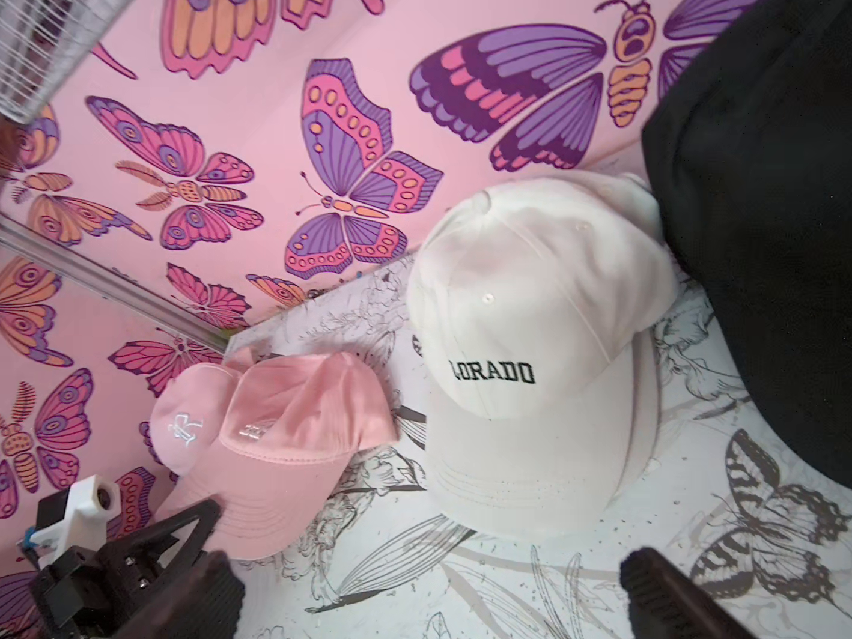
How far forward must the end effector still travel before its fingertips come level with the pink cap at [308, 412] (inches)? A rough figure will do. Still 10 in.
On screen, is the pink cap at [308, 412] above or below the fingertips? In the photo, the pink cap at [308, 412] is above the fingertips.
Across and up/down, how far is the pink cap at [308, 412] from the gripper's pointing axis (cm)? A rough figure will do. Move the gripper 12 cm to the left and 14 cm down.
